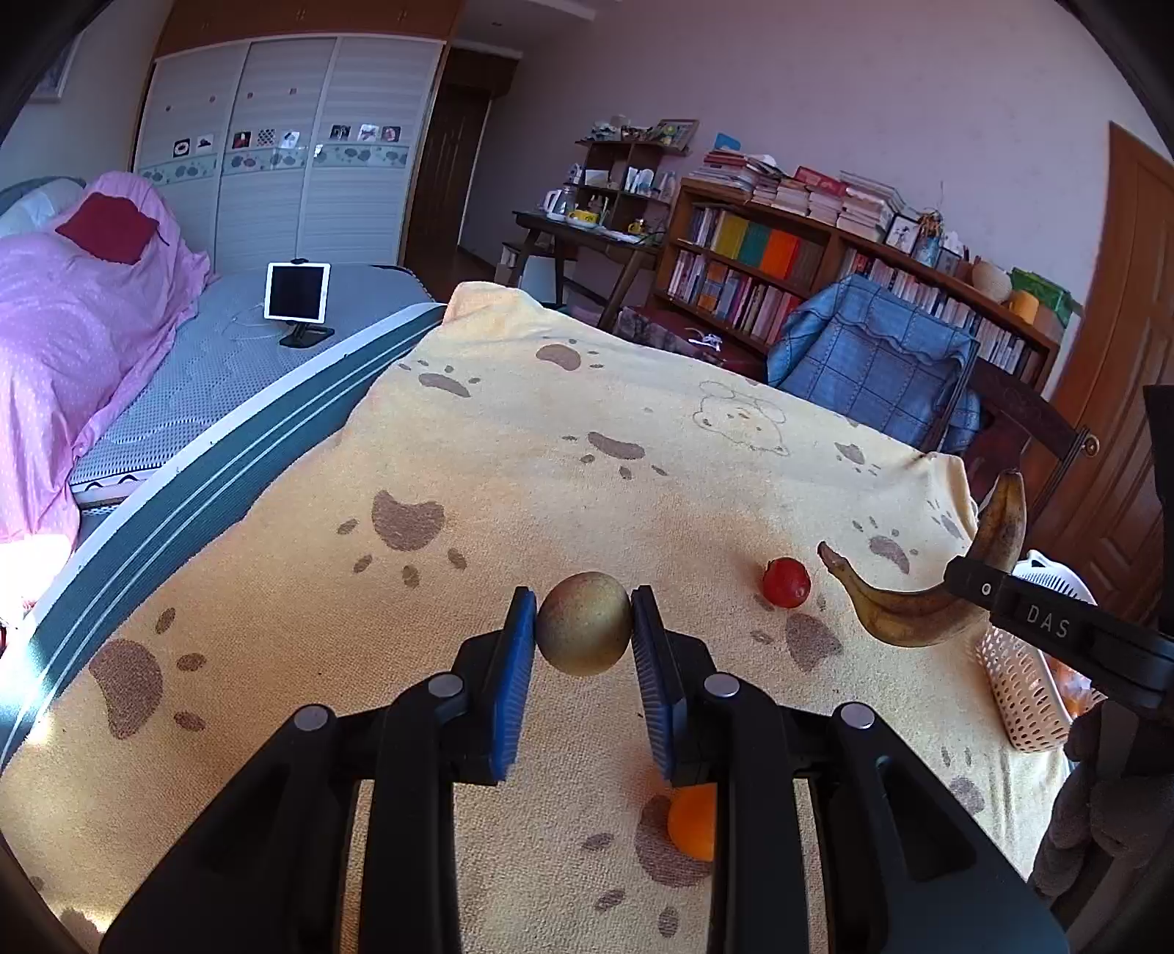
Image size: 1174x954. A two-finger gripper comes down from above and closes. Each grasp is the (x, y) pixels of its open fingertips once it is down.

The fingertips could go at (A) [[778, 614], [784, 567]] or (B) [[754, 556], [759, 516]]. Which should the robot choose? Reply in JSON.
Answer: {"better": "A", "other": "misses"}

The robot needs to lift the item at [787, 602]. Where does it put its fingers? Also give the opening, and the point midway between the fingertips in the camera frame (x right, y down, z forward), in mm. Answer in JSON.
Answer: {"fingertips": [[743, 572], [817, 611]], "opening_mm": 54, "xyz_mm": [117, 64, 244]}

